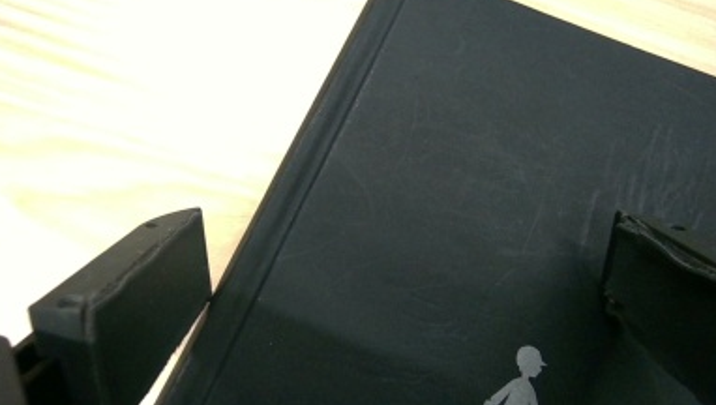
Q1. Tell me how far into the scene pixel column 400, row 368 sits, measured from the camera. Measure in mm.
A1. approximately 103 millimeters

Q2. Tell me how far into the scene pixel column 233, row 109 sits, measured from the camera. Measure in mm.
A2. approximately 147 millimeters

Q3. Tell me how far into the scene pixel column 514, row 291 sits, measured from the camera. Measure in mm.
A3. approximately 110 millimeters

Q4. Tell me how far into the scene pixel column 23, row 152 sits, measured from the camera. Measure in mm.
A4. approximately 141 millimeters

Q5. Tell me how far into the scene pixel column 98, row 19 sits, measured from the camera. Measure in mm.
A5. approximately 157 millimeters

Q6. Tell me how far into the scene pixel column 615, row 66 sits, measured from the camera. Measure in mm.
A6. approximately 139 millimeters

